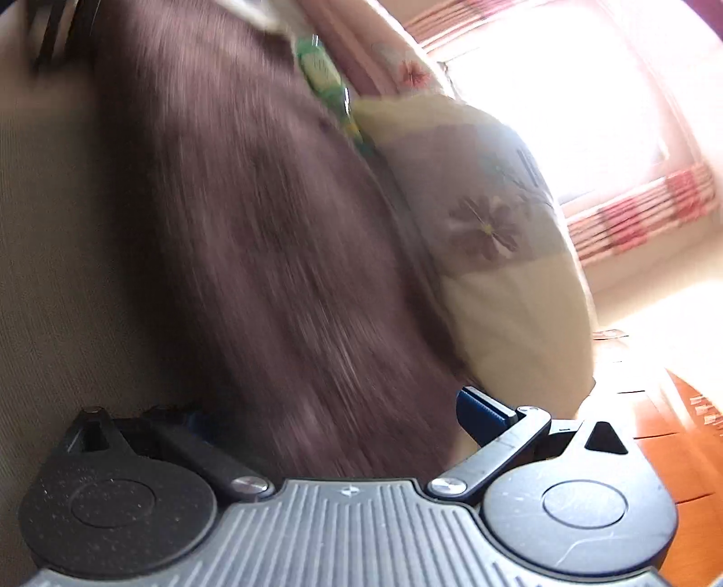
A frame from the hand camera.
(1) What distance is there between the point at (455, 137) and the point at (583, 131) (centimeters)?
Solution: Approximately 241.4 cm.
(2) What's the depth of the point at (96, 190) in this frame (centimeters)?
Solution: Approximately 10.5 cm.
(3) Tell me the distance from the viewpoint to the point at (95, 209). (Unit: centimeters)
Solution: Approximately 10.4 cm.
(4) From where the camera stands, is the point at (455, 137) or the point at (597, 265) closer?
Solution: The point at (455, 137).
